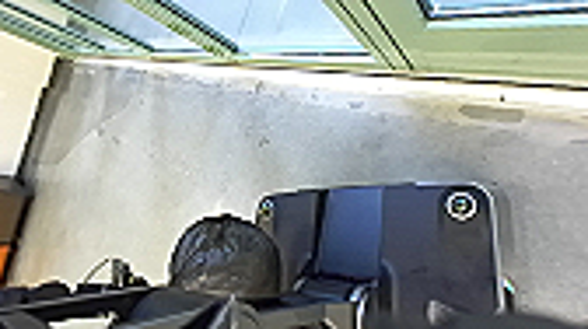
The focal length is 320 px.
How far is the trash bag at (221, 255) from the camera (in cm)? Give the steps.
Actual size ≈ 21.1 cm
Endpoints: (173, 255), (278, 255)
Size in the image = 278 - 173 = 105 px
Distance = focal length * actual size / size in the image = 320 * 21.1 / 105 = 64.3 cm
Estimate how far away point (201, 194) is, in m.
1.59
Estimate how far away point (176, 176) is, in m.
1.75
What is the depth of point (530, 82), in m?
0.83
